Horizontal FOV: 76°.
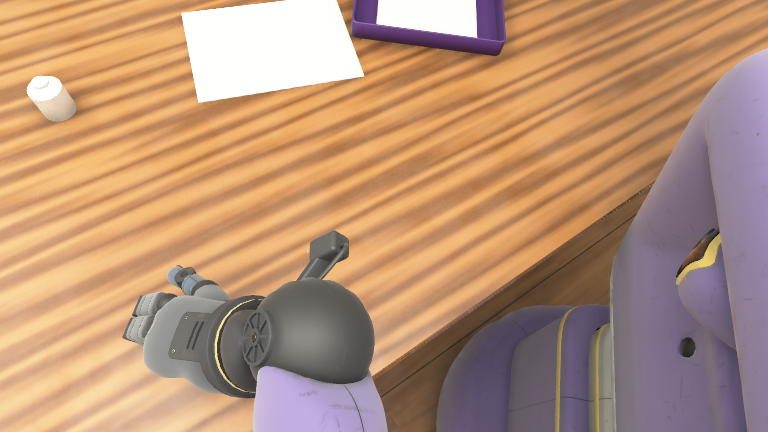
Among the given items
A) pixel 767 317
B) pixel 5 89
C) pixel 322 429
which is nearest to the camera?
pixel 322 429

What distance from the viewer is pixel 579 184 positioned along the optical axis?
642 mm

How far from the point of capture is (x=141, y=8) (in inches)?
27.07

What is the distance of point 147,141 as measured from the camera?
23.48 inches

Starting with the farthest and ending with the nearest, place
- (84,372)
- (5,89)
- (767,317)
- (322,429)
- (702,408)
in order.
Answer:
(5,89) > (84,372) > (702,408) > (767,317) > (322,429)

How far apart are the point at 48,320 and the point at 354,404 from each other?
408 millimetres

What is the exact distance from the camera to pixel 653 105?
28.31 inches

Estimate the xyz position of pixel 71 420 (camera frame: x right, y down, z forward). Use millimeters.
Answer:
(-289, 189, 458)

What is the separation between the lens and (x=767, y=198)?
0.327 meters

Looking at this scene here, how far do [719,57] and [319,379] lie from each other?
2.763ft

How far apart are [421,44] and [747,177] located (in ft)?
1.544

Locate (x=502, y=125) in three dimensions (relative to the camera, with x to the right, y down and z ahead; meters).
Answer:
(0.160, -0.123, 0.670)

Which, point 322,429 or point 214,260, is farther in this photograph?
point 214,260

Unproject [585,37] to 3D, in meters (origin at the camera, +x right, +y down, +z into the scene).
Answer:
(0.312, -0.276, 0.766)

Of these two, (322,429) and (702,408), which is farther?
(702,408)

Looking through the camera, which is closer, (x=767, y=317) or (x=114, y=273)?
(x=767, y=317)

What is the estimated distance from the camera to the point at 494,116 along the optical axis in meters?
0.676

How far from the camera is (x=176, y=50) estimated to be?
662mm

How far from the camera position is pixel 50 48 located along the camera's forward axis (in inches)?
25.19

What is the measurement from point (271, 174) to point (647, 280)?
44.8 centimetres

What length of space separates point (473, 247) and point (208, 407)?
0.330 metres

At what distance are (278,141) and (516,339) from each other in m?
0.741

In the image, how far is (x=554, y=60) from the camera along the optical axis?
0.736 m
